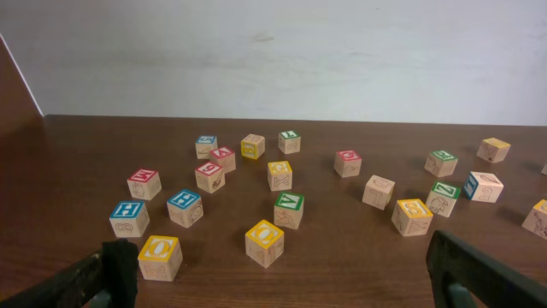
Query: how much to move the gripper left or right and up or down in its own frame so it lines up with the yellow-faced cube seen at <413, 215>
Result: Move the gripper 6.4 inches to the right and 5.2 inches down.
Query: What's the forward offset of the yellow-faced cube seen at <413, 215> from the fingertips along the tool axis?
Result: Around 7.4 inches to go.
